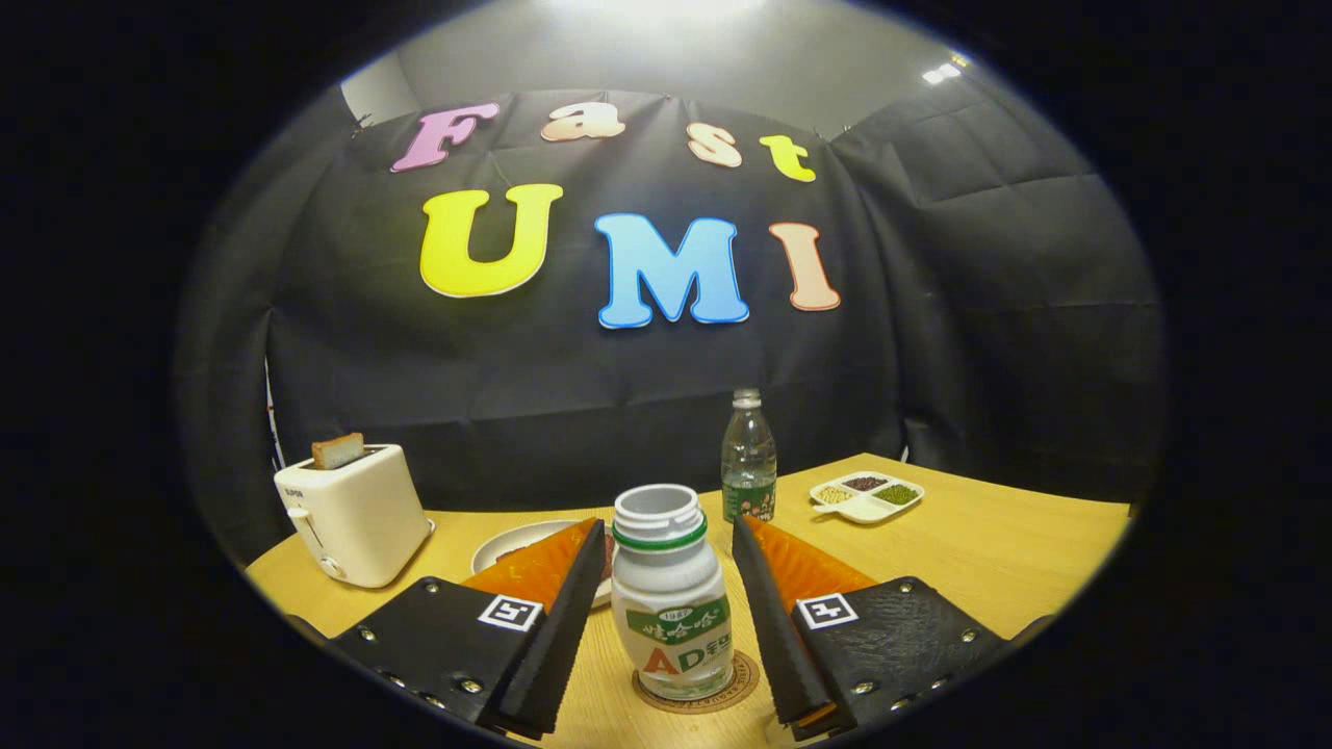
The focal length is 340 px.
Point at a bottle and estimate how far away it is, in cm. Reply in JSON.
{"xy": [746, 443], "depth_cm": 29.1}
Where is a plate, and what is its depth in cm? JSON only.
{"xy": [529, 534], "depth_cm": 31.6}
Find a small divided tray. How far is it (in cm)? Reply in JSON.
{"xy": [844, 495], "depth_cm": 39.0}
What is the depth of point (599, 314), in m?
0.628
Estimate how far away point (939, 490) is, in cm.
35.5
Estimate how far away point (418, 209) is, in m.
0.493
